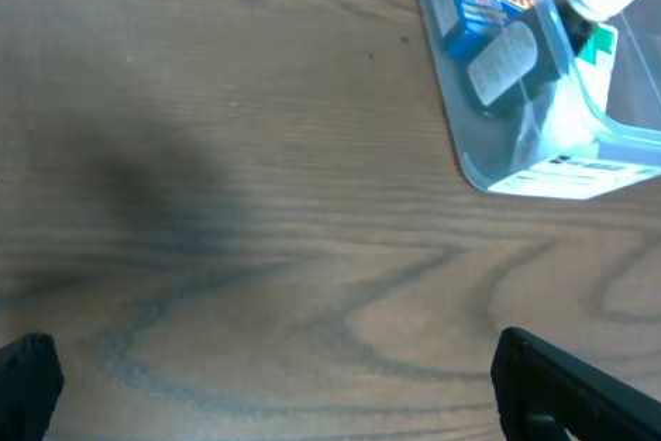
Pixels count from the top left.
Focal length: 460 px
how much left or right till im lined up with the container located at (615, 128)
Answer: right by 169 mm
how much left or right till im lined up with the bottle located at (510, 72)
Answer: right by 155 mm
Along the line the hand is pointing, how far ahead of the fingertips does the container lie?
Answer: 138 mm
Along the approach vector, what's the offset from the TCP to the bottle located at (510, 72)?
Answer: 219 mm
